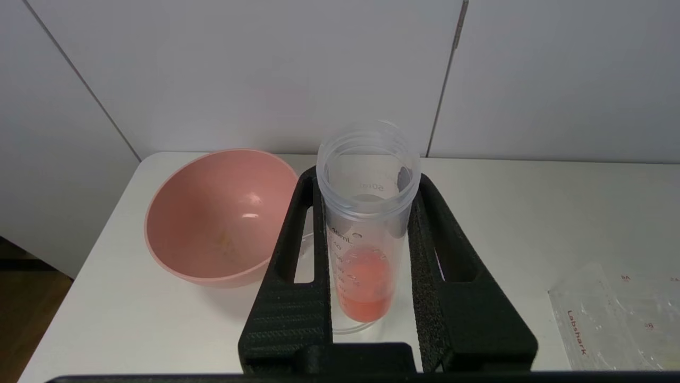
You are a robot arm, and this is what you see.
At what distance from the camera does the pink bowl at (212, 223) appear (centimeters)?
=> About 38.3cm from the camera.
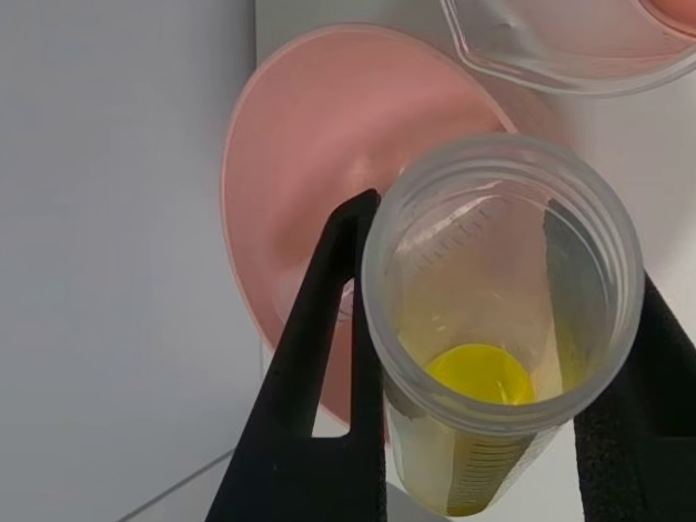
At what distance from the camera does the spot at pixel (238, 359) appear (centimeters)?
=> About 41.5cm from the camera.
